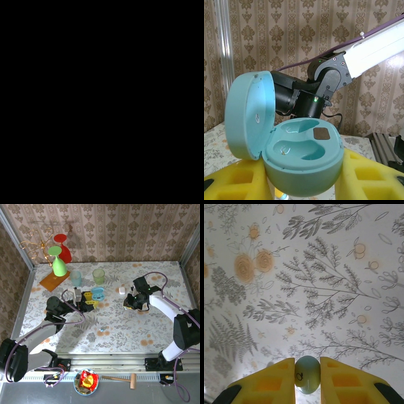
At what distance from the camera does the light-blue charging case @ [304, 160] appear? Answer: about 0.07 metres
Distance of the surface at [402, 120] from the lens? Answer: about 0.72 metres
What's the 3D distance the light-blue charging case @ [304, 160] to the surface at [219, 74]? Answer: about 0.84 metres
